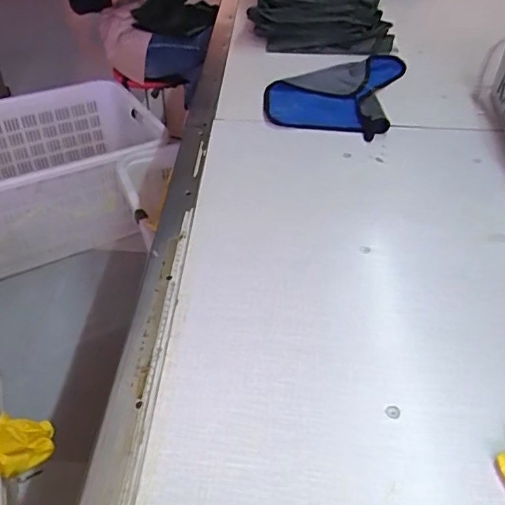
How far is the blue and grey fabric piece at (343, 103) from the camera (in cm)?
112.4
